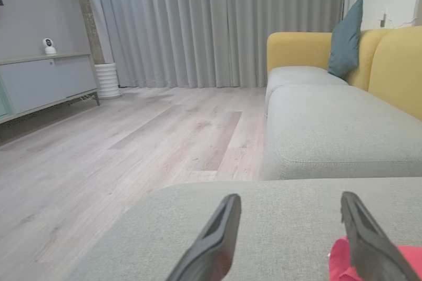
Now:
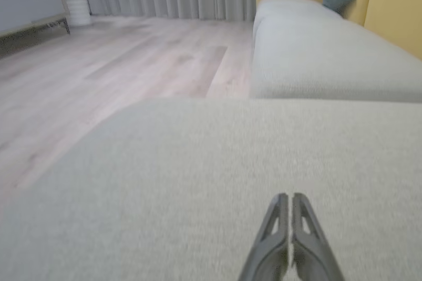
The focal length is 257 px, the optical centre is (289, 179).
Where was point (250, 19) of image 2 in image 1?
[262, 86]
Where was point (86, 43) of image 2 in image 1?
[114, 114]
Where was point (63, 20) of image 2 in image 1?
[94, 94]
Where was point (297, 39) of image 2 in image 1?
[307, 111]
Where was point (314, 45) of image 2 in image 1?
[323, 118]
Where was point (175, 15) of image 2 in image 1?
[195, 85]
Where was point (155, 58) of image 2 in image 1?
[176, 126]
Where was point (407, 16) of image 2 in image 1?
[408, 83]
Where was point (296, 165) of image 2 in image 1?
[316, 268]
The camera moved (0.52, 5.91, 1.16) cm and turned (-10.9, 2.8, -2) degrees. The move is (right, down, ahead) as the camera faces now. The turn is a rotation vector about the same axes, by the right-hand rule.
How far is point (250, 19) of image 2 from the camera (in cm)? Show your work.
Same point in image 1: (262, 86)
Lens distortion: small
With the camera's turn undone = (262, 86) rotated by (10.9, -2.8, 2) degrees = (251, 24)
Parallax in y = 24 - 19 = 5 px, too small to triangulate
Depth by eye ≈ 327.4 cm
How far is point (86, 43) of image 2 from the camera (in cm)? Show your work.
Same point in image 1: (114, 114)
Lens distortion: too large to triangulate
Depth by eye ≈ 202.5 cm
